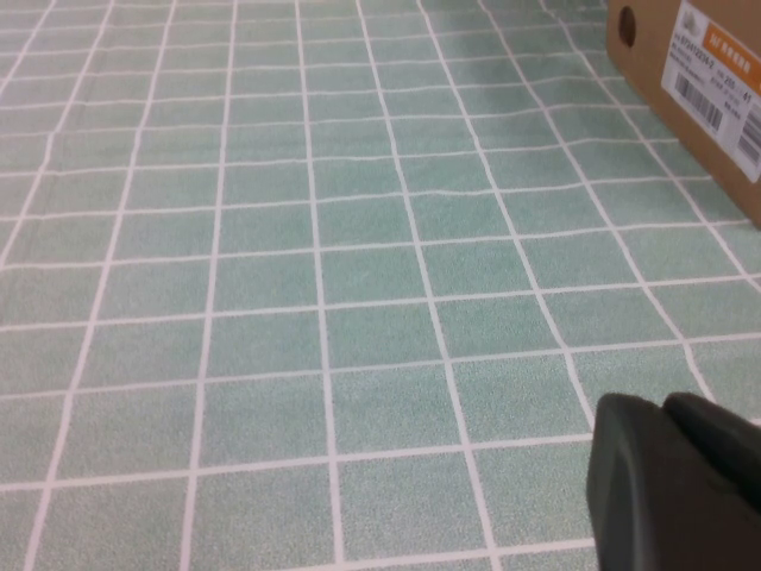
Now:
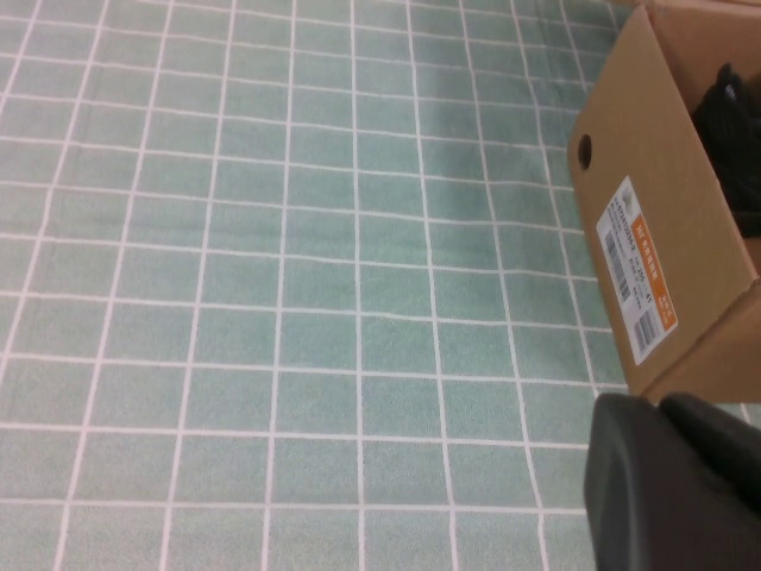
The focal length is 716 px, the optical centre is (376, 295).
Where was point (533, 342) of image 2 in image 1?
[620, 195]
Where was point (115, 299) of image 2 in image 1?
[125, 211]
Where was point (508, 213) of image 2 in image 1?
[557, 99]
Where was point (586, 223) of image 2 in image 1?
[648, 93]
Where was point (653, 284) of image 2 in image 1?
[748, 78]
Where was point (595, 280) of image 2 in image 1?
[675, 140]
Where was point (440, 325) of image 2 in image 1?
[504, 195]
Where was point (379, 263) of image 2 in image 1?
[421, 154]
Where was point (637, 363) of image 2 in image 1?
[754, 180]
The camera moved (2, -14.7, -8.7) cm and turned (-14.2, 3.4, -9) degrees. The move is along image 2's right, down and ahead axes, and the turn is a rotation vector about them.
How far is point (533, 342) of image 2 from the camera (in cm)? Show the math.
Match in image 1: (620, 195)
Lens distortion: small
Without the rotation = (620, 195) rotated by (14.2, -3.4, 9) degrees = (614, 47)
Parallax in y = 47 - 342 = -295 px
Pixels from centre = 47 - 295 = -248 px
Depth = (focal length × move down - pixels from centre × move ahead) / parallax = (716 × (-14.7) - (-248) × (-8.7)) / (-295) = (-10525.2 - 2157.6) / (-295) = -12682.8 / (-295) = 43.0 cm
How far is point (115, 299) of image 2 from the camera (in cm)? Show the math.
Match in image 1: (125, 211)
Lens distortion: small
Without the rotation = (125, 211) rotated by (14.2, -3.4, 9) degrees = (89, -29)
Parallax in y = -29 - 299 = -328 px
Pixels from centre = -29 - 295 = -324 px
Depth = (focal length × move down - pixels from centre × move ahead) / parallax = (716 × (-14.7) - (-324) × (-8.7)) / (-328) = (-10525.2 - 2818.8) / (-328) = -13344 / (-328) = 40.7 cm
